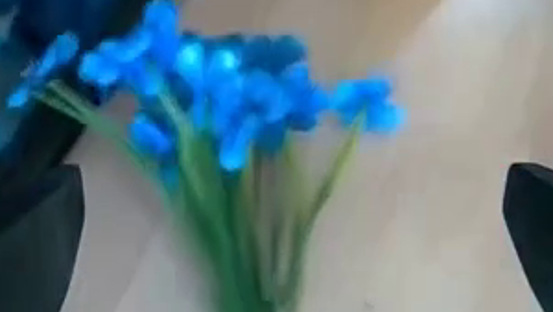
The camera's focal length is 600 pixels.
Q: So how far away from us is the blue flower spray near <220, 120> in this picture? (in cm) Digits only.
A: 23.9
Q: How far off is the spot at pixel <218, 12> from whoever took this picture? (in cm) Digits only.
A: 30.7
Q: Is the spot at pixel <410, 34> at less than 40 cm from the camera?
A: Yep
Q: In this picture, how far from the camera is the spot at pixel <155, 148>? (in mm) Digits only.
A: 243
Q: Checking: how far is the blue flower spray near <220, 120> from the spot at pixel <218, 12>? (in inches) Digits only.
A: 3.6
